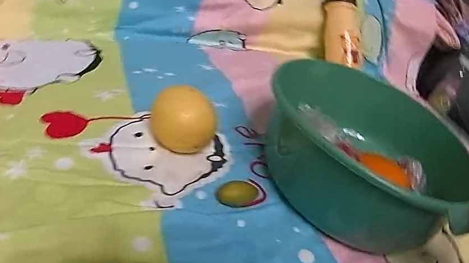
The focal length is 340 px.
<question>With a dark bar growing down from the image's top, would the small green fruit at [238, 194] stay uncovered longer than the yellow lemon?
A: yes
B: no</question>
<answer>A</answer>
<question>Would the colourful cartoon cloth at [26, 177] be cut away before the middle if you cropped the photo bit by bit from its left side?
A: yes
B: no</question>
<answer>A</answer>
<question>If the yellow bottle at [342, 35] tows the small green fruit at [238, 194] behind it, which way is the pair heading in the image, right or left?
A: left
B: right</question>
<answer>B</answer>
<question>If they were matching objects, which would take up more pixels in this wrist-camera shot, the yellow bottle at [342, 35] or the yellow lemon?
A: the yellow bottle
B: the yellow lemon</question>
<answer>B</answer>
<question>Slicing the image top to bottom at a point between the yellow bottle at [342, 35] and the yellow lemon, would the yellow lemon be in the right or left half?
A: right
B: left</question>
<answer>B</answer>
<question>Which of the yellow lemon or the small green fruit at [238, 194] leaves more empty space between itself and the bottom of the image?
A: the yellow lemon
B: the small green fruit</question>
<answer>A</answer>
